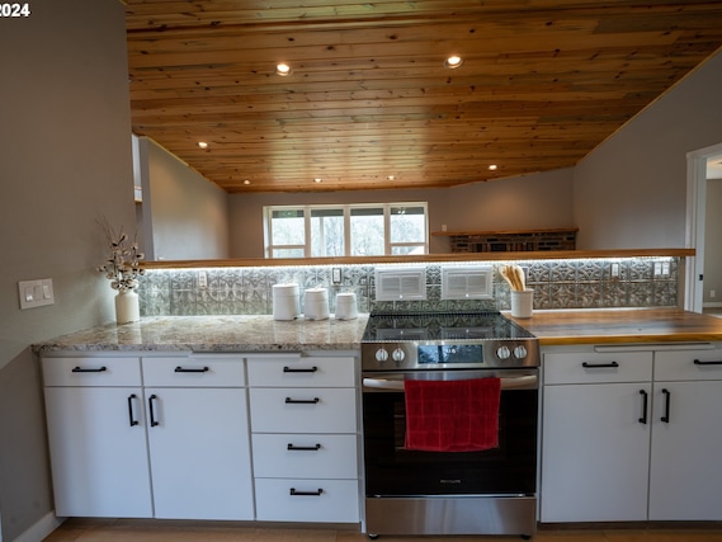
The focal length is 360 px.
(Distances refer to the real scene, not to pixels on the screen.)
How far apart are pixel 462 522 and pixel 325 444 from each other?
0.68 metres

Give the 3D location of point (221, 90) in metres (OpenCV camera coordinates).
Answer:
(-1.31, -1.71, 3.49)

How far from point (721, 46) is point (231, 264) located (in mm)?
4294

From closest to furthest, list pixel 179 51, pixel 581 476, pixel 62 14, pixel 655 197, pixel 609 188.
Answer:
pixel 581 476, pixel 62 14, pixel 179 51, pixel 655 197, pixel 609 188

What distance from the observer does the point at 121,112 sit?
2.17 metres

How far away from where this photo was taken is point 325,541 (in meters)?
1.62

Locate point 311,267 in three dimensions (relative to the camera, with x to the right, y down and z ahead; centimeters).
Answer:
(-29, -2, 215)

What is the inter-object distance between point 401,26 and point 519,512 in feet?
10.1

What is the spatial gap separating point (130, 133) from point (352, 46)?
1745 mm

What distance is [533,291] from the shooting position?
6.48 ft

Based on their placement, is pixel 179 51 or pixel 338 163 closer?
pixel 179 51

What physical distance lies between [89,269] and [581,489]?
262 cm

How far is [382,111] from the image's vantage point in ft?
12.7

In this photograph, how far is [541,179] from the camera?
19.7 ft

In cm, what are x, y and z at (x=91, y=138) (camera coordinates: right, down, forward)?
(-142, -70, 198)

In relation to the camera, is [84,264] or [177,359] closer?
[177,359]

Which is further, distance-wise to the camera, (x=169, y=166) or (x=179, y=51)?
(x=169, y=166)

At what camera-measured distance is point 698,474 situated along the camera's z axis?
1.49 metres

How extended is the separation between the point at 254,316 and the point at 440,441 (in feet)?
4.10

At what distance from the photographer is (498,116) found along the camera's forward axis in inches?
156

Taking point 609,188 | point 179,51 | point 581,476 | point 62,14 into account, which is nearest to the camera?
point 581,476

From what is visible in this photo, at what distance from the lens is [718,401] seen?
4.79 ft

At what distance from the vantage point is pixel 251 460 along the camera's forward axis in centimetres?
162
